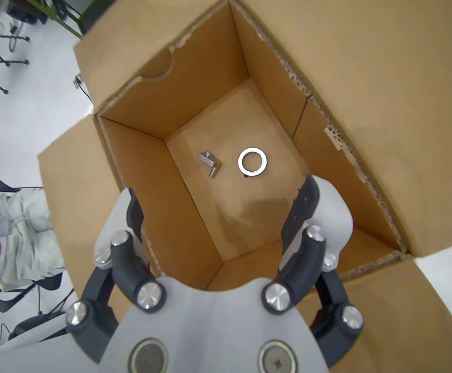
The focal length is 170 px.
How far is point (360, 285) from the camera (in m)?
0.124
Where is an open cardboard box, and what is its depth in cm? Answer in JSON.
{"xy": [354, 70], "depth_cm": 12.0}
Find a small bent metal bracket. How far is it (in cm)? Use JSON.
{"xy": [212, 163], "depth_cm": 31.1}
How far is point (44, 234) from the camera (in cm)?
66.3
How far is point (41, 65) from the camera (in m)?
1.582
